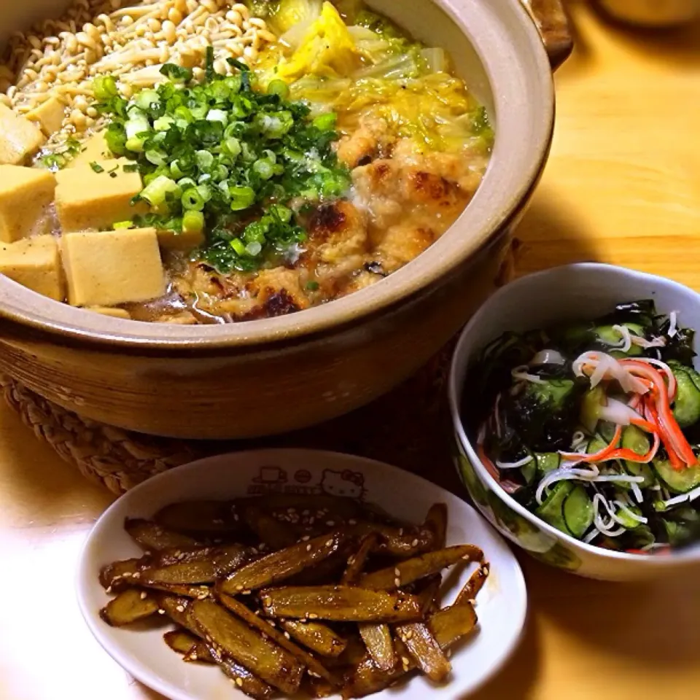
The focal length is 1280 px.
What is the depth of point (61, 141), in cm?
57.9
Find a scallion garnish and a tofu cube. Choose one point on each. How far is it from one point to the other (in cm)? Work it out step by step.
Scallion garnish: at (224, 159), depth ≈ 55.0 cm
Tofu cube: at (112, 267), depth ≈ 50.8 cm
Gap in the image plane ≈ 6.3 cm
Depth gap = 55.0 - 50.8 = 4.2 cm
Total distance = √(gap in the image plane² + depth gap²) = √(6.3² + 4.2²) = 7.6 cm
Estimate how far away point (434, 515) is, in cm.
51.7
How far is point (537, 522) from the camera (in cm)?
47.9
